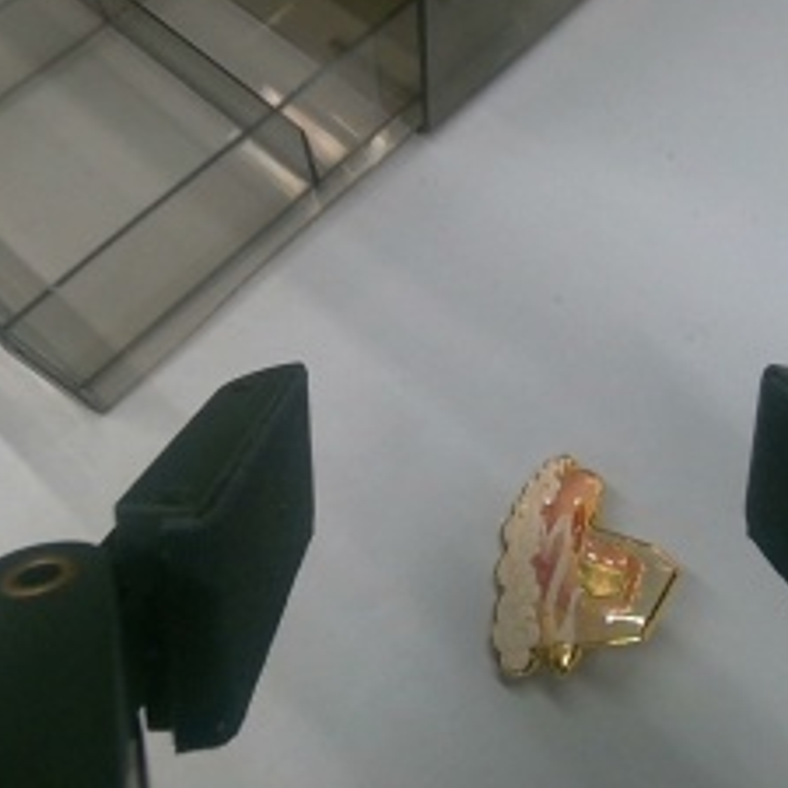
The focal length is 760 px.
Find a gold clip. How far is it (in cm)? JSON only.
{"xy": [590, 579], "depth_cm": 12.9}
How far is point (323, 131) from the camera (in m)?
0.175
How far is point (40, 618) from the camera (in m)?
0.056
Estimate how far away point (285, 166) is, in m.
0.171
